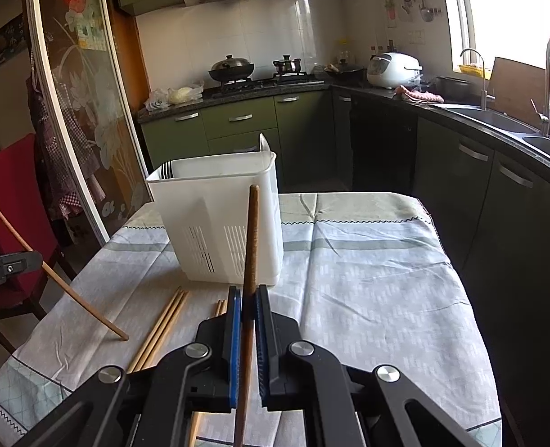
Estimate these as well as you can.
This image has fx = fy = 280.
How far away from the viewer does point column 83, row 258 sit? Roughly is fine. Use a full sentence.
The camera's distance to point column 83, row 258 comes out to 1.7 m.
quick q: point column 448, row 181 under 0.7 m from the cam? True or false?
false
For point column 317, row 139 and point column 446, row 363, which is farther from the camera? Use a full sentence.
Out of point column 317, row 139 and point column 446, row 363, the one further from the camera is point column 317, row 139.
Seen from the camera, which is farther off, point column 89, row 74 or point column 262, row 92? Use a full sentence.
Ranking point column 89, row 74 and point column 262, row 92 by depth, the farther comes out as point column 262, row 92.
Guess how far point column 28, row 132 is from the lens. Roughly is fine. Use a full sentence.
The image puts point column 28, row 132 at a depth of 1.7 m.
